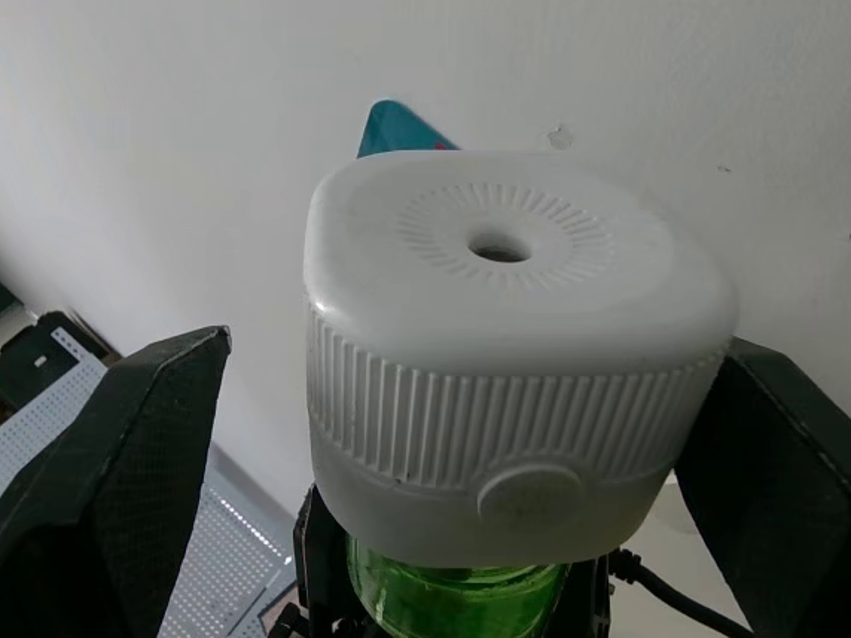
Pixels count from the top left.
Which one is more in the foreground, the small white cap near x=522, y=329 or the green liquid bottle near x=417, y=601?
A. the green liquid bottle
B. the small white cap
B
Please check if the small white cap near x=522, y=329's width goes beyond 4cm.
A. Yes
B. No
A
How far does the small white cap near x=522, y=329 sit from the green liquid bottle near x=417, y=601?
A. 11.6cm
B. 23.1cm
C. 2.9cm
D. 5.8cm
D
